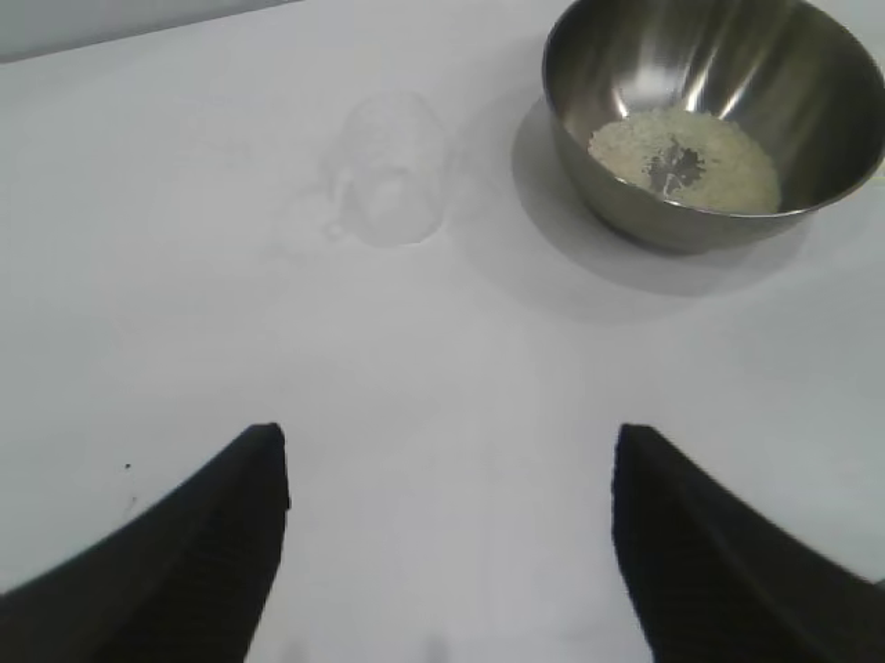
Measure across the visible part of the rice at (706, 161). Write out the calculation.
True size ≈ 12.6 cm
Endpoints: (602, 127), (779, 186)
Size in pixels = √((779 − 602)² + (186 − 127)²) = 187 px
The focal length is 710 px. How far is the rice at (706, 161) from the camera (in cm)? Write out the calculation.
Depth = focal length × true size ÷ size in pixels = 710 × 12.6 ÷ 187 = 47.8 cm
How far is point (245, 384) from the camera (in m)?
0.413
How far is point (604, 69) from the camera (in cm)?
49.8
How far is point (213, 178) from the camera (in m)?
0.481
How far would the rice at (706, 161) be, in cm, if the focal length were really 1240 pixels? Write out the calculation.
Depth = focal length × true size ÷ size in pixels = 1240 × 12.6 ÷ 187 = 83.6 cm
